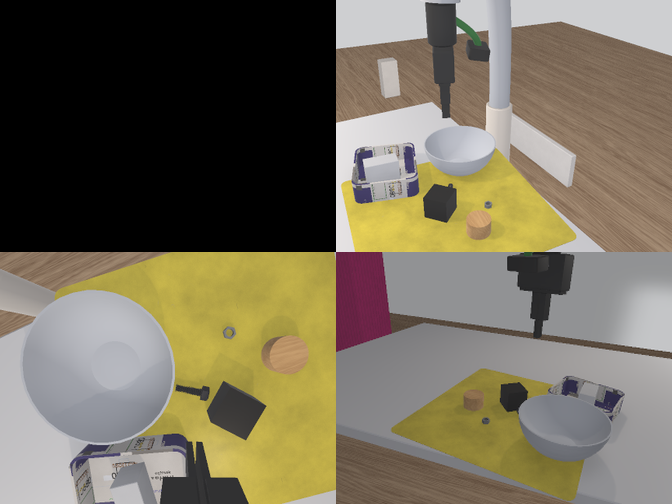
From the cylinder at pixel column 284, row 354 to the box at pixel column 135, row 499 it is 0.28m.
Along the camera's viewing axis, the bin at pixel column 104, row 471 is 0.36m out.
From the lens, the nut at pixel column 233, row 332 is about 0.31m away.
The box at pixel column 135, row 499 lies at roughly 0.30m from the camera.
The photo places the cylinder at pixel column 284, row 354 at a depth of 0.28m.
